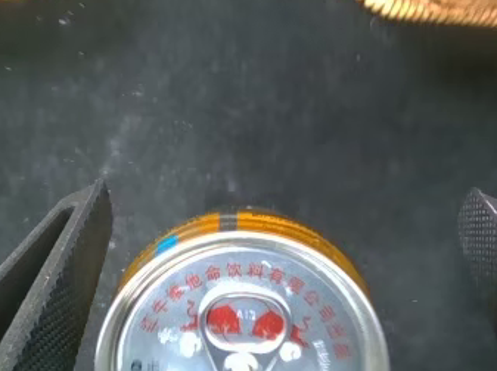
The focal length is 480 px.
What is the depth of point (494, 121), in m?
0.180
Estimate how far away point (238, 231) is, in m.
0.094
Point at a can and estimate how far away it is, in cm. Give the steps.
Location: (244, 361)
Endpoints: (98, 341), (385, 346)
Span in the image = √((385 - 98)² + (346 - 341)²) = 287 px
Real span ≈ 5.7 cm
Distance = focal length × real span / span in the image = 480 × 5.7 / 287 = 9.5 cm
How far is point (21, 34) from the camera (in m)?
0.178
